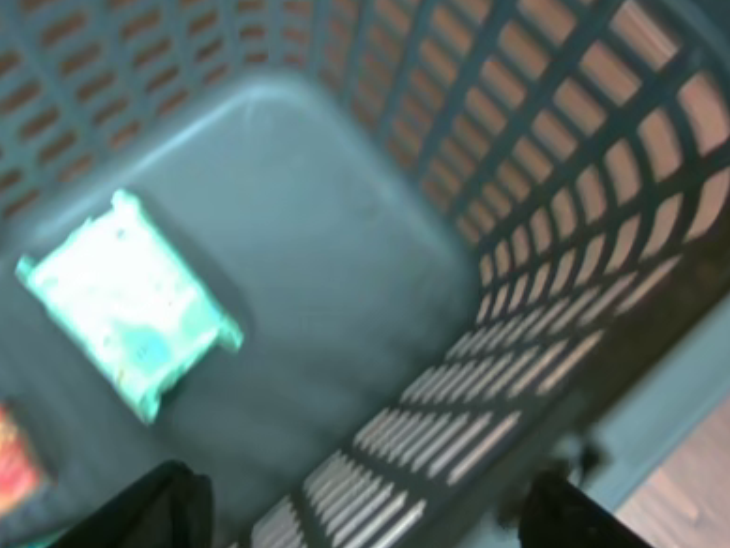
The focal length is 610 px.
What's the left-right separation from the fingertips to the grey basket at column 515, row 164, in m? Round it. To line the gripper up with the grey basket at column 515, row 164, it needs to move 0.08 m right.
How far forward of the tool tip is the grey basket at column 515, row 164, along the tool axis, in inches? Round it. The forward offset of the grey basket at column 515, row 164 from the gripper's fingertips along the gripper's pointing direction is 9 in.
